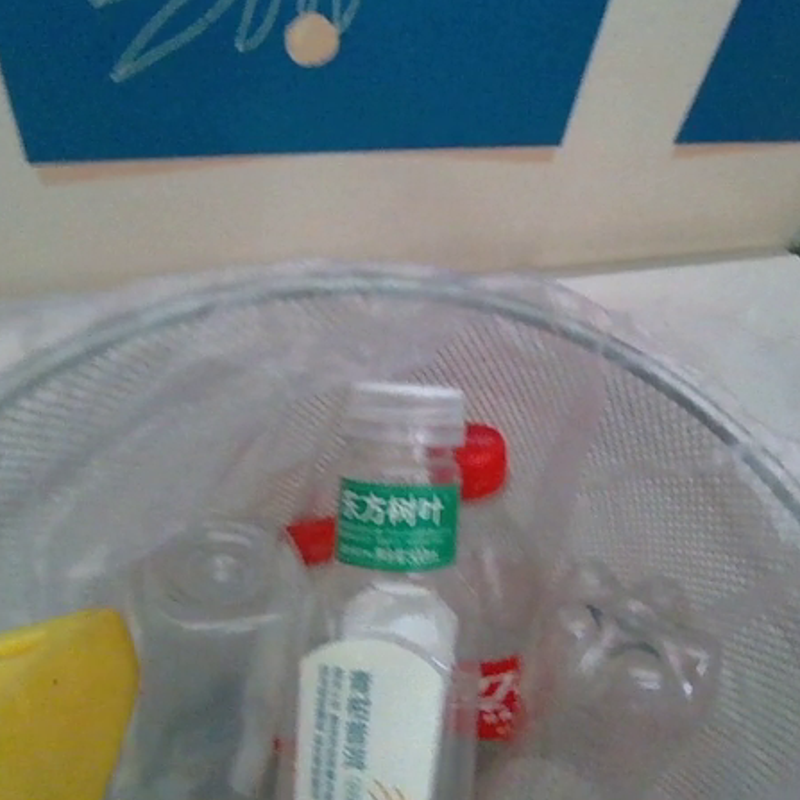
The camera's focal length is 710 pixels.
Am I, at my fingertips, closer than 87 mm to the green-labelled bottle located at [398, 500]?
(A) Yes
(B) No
(B) No
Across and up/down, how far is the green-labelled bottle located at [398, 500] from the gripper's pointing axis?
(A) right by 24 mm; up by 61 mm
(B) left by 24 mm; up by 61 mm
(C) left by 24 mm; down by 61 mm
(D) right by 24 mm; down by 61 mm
(C) left by 24 mm; down by 61 mm
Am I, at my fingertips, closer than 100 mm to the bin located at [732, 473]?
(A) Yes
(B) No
(B) No
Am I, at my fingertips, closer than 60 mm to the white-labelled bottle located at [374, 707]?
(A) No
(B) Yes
(A) No
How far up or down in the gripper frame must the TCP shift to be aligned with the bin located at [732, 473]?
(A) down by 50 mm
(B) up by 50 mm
(A) down by 50 mm
